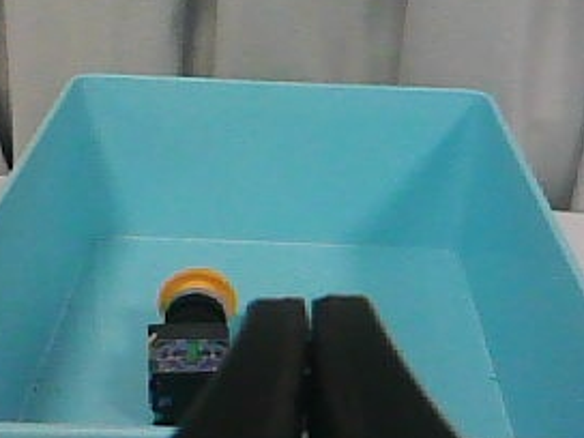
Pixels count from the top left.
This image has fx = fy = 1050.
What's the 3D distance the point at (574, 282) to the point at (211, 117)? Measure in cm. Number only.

25.3

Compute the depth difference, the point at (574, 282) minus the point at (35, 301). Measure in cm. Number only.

-9.6

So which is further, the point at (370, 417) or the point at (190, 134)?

point at (190, 134)

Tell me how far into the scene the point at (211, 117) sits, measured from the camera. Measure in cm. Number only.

59.0

